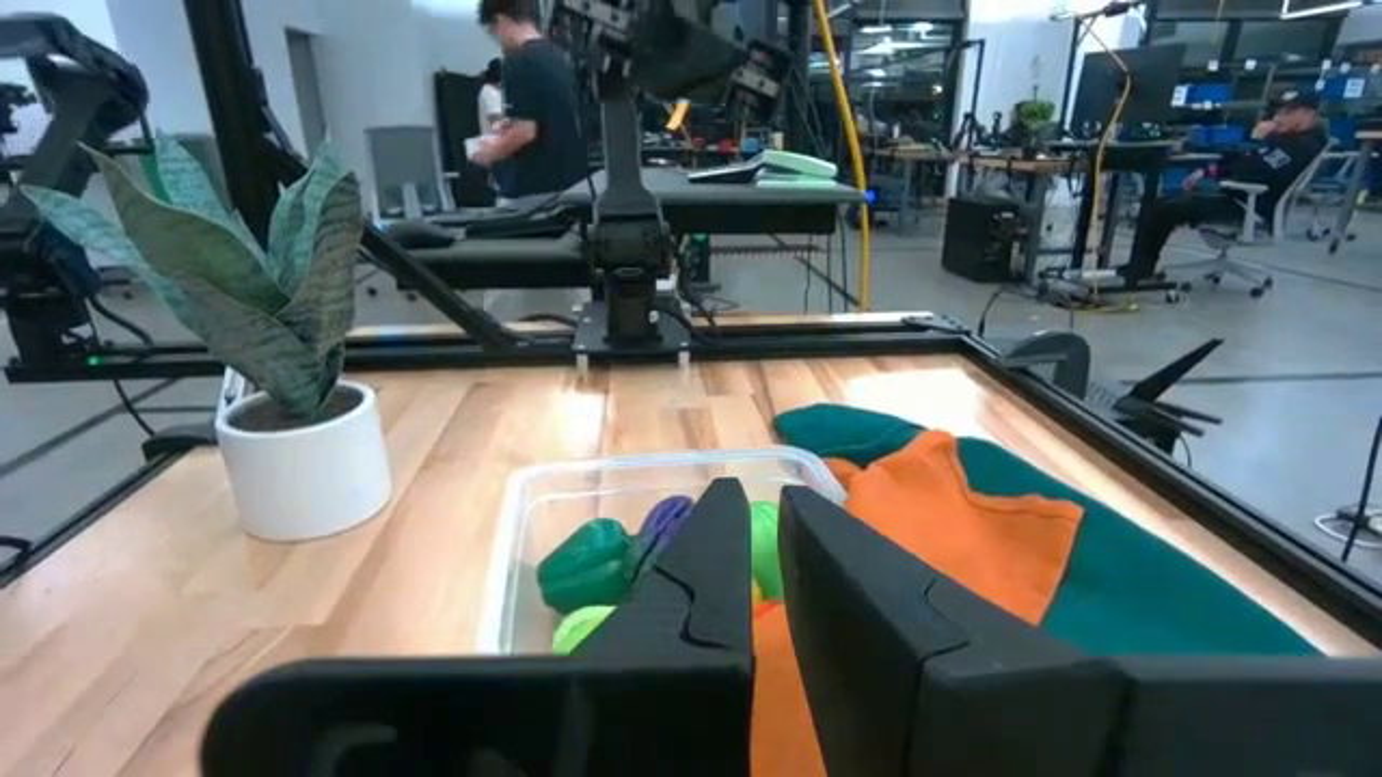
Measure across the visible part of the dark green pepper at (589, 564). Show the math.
Real span ≈ 4.8 cm
Edge pixels: (539, 575), (630, 556)
Span in the image = √((630 - 539)² + (575 - 556)²) = 93 px
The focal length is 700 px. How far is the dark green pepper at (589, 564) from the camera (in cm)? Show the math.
Distance = focal length × real span / span in the image = 700 × 4.8 / 93 = 36.1 cm
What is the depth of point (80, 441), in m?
2.445
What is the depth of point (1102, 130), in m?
4.285
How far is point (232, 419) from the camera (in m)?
0.443
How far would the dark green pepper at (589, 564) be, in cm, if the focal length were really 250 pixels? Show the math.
Distance = focal length × real span / span in the image = 250 × 4.8 / 93 = 12.9 cm
